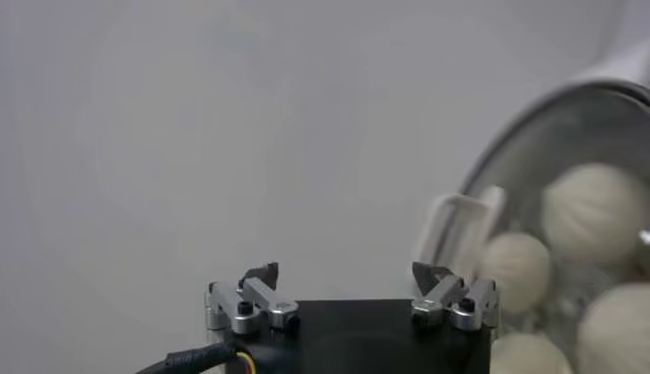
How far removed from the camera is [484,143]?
0.573 meters

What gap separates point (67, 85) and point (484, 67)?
2.322ft

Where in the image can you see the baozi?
(594,209)

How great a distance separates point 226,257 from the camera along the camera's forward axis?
1.883 feet

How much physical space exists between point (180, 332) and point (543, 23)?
2.709ft

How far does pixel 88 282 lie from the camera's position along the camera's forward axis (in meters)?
0.564

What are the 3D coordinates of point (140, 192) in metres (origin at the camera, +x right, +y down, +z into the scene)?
(-0.319, 0.004, 0.564)

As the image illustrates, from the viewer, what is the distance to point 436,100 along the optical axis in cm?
57.3

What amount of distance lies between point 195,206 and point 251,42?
11.67 inches

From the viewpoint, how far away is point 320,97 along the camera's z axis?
0.573 metres

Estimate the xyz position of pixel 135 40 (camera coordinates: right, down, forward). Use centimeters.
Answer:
(-32.5, -25.3, 55.7)

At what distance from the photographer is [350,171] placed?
1.885 feet

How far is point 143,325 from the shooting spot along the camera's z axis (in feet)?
1.872

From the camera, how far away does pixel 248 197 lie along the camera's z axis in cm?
57.3

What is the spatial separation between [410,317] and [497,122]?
514 mm
